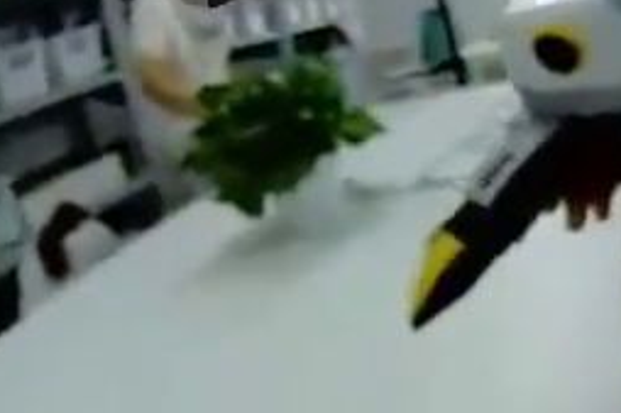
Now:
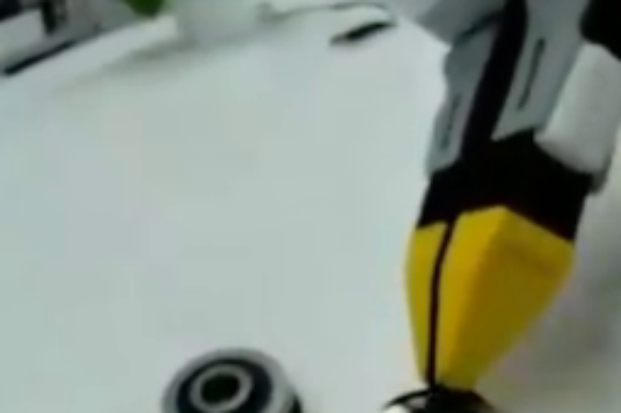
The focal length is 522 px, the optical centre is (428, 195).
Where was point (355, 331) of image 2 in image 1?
out of view
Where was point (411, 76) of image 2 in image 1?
[504, 292]
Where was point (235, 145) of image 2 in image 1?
[381, 387]
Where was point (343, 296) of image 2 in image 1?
out of view
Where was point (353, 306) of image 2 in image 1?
out of view
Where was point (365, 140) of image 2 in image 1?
[481, 380]
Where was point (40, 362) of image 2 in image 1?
out of view
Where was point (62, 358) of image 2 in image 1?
out of view
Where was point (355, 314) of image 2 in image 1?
out of view
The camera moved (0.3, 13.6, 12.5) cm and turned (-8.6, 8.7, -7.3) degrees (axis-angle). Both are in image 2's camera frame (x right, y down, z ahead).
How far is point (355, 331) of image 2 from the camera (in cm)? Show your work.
In image 1: out of view, so can't triangulate
Estimated depth ≈ 18.9 cm
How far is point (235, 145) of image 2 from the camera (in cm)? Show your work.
In image 1: (381, 387)
Lens distortion: too large to triangulate
Estimated depth ≈ 35.5 cm
